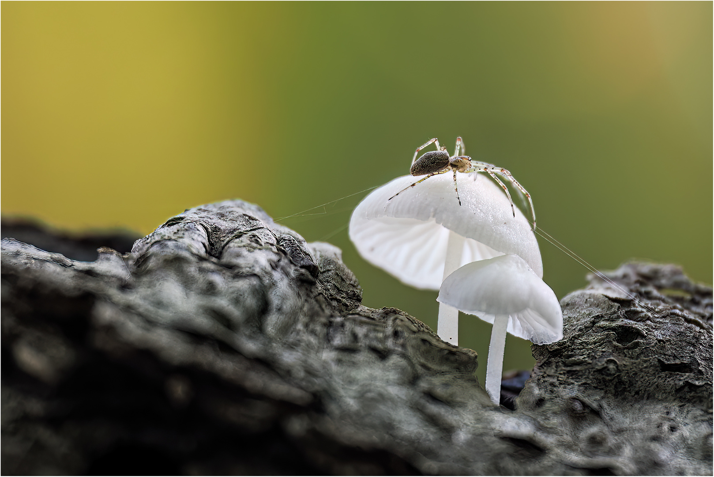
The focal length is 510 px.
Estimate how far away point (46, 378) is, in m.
0.024
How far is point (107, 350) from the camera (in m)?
0.024
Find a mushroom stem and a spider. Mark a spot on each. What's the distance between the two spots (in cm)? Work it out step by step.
Mushroom stem: pixel (448, 310), depth ≈ 4.0 cm
Spider: pixel (459, 166), depth ≈ 4.6 cm
Offset across the image ≈ 1.2 cm
Depth offset = 4.6 - 4.0 = 0.6 cm
Straight-line distance = sqrt(offset across the image^2 + depth offset^2) = sqrt(1.2^2 + 0.6^2) = 1.3 cm
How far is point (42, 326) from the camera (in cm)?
2.6
